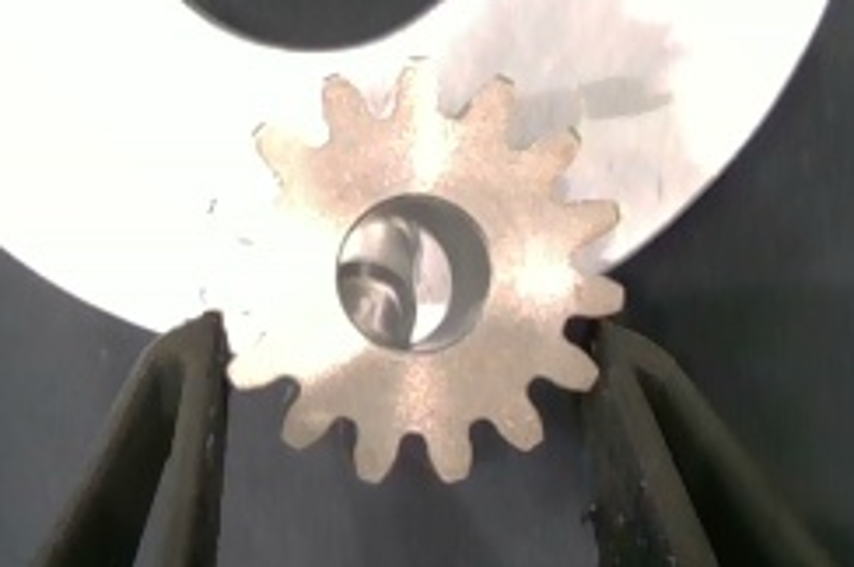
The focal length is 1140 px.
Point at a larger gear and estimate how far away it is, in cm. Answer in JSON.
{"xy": [411, 351], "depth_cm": 11.4}
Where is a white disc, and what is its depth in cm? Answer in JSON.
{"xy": [68, 96], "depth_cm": 15.5}
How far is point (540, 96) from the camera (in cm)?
15.3
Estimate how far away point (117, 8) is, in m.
0.150
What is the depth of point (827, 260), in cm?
16.5
